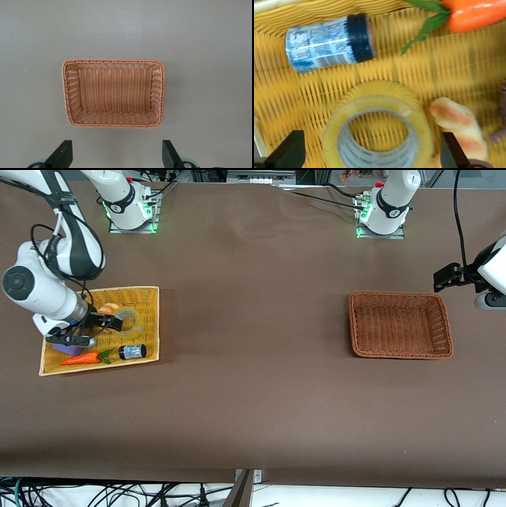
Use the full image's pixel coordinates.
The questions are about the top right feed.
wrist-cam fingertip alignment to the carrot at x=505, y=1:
121 millimeters right and 102 millimeters up
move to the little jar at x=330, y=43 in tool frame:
44 millimeters left, 62 millimeters up and 58 millimeters forward
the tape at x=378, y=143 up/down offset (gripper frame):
68 millimeters down
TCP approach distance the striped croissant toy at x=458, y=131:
80 millimeters
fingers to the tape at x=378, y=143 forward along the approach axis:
120 millimeters
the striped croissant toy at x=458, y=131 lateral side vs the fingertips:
Right
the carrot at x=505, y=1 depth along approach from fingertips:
66 millimeters
